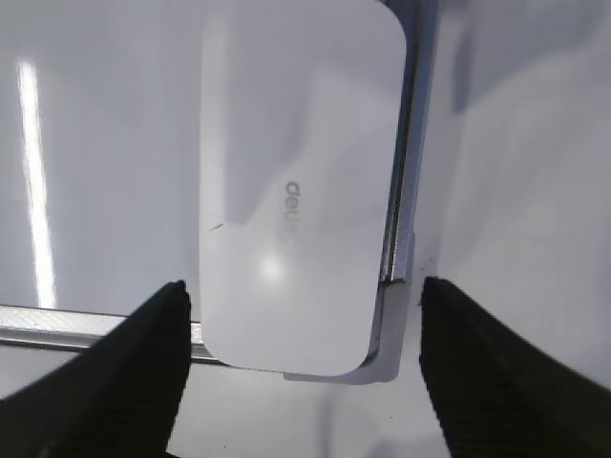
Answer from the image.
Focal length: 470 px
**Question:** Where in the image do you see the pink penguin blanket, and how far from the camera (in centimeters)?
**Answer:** not in view

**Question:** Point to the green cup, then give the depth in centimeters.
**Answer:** not in this picture

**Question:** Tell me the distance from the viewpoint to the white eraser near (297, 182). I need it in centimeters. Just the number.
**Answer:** 15.0

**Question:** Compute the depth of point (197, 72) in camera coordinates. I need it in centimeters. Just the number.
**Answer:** 18.1

